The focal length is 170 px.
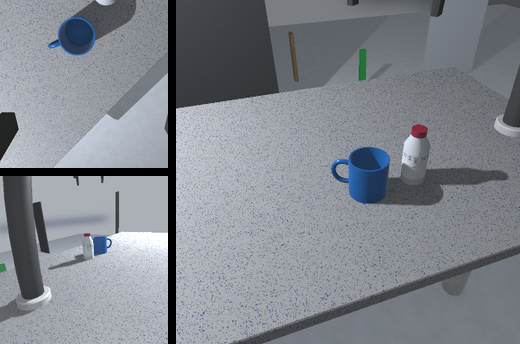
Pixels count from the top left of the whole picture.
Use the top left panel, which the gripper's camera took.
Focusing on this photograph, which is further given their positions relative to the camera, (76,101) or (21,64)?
(76,101)

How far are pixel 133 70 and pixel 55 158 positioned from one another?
16.75 inches

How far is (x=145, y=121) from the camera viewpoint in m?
1.476

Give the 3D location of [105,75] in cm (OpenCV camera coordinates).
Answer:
(6.1, -2.5, 47.8)

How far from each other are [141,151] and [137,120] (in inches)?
14.96

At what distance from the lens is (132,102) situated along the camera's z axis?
140.0 centimetres

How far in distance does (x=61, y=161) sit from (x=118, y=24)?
1.641m

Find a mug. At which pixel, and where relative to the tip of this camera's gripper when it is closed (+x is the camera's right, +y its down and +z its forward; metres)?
(75, 35), offset (-0.027, -0.150, 0.310)

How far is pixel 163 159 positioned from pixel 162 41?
5.320 ft

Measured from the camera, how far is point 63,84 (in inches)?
19.51

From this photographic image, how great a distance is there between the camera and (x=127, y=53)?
448mm

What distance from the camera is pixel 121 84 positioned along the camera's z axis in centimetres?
48.8

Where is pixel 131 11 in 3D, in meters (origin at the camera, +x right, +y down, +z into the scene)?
(0.115, -0.177, 0.405)

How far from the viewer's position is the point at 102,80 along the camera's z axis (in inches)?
19.11

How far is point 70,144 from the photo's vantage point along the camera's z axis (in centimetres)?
59.2

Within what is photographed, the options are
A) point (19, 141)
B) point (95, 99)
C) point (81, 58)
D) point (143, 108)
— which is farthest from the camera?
point (143, 108)

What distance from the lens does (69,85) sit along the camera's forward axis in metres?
0.496

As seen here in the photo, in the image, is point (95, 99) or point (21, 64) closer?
point (21, 64)
